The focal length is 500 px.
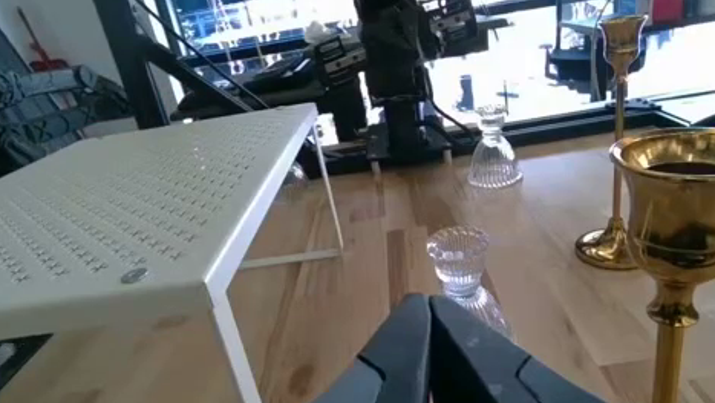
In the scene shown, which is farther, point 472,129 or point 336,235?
point 472,129

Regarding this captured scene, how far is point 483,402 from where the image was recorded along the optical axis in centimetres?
6.4

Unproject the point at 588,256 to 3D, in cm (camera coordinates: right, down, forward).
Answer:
(20.0, 4.8, 41.6)

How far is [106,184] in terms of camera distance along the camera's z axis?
0.322 meters

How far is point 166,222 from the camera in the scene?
9.24 inches

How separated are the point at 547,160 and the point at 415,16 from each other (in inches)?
10.57

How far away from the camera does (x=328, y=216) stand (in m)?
0.614

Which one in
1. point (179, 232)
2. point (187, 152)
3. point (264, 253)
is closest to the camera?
point (179, 232)

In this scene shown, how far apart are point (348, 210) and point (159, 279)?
44.4 cm

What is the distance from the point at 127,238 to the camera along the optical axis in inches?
8.83

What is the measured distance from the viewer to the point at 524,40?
3.317 metres

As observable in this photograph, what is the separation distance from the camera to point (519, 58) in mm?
3347

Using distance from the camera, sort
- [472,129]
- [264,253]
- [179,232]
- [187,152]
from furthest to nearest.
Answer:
[472,129]
[264,253]
[187,152]
[179,232]

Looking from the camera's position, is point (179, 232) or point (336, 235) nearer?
point (179, 232)

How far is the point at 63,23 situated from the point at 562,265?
3.758 m

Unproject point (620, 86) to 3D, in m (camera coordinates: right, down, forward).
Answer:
(0.199, -0.087, 0.369)

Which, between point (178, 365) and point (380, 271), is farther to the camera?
point (380, 271)

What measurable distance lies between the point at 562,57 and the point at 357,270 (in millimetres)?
3008

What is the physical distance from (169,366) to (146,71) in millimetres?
468

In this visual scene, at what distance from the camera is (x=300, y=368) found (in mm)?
359

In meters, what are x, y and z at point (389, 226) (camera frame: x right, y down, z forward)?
(0.037, 0.028, 0.555)

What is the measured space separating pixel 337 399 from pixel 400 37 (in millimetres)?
526

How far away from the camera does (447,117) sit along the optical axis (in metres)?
0.769
